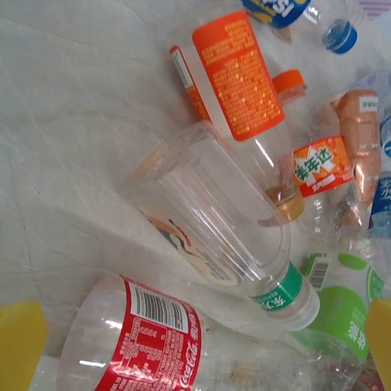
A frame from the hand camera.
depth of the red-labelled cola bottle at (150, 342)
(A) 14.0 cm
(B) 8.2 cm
(A)
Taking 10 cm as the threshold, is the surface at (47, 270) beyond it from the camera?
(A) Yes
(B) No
(A)
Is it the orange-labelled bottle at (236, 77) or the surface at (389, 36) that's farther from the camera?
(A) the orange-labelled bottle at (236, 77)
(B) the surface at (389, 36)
(B)
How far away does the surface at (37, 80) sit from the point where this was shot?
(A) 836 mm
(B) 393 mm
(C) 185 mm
(C)
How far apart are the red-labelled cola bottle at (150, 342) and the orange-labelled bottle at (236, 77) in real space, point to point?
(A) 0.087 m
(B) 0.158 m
(B)
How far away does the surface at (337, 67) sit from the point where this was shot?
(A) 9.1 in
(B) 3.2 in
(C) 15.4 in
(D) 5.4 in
(C)
